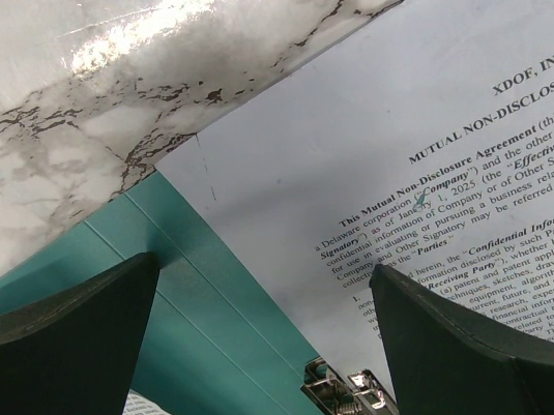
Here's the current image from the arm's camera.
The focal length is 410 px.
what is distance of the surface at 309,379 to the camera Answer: 0.179 meters
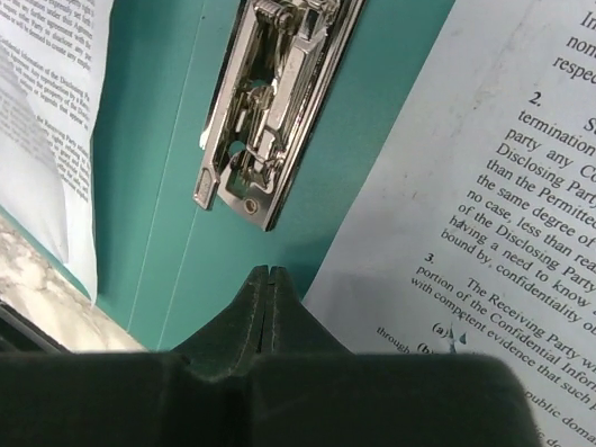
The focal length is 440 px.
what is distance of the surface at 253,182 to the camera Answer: 0.151 meters
